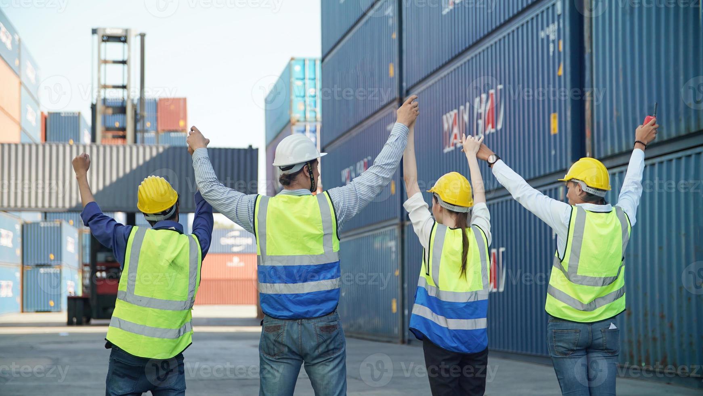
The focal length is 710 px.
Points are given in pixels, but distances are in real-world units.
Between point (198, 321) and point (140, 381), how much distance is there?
94.1ft

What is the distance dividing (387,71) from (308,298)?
50.3ft

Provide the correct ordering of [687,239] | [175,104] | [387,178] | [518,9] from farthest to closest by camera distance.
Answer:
[175,104], [518,9], [687,239], [387,178]

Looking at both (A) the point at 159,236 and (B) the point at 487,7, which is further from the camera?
(B) the point at 487,7

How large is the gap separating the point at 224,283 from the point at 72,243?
14736mm

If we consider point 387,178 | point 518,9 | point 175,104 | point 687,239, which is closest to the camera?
point 387,178

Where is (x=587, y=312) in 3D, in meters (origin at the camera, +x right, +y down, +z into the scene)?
(1.23, 0.60, 3.70)

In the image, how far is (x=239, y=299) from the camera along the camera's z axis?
61.2m

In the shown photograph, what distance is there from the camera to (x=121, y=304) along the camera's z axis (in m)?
3.71

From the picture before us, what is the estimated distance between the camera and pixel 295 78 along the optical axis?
35.1 metres

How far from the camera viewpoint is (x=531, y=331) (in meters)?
11.3

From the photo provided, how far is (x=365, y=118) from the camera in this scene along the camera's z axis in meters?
19.5

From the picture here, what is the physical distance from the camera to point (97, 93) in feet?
92.2

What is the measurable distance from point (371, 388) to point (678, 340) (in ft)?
12.1

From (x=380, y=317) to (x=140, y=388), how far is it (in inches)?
577

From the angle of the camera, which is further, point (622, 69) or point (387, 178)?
point (622, 69)

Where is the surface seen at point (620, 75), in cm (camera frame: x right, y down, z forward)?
(363, -165, 958)

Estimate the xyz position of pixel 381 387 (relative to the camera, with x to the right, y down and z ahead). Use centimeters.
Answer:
(37, 235, 878)

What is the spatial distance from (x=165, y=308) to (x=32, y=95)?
43.6 m

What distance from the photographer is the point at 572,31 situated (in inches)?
413

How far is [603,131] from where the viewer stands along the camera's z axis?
9930 mm

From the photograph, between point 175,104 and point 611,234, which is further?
point 175,104

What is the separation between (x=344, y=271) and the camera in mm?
21453
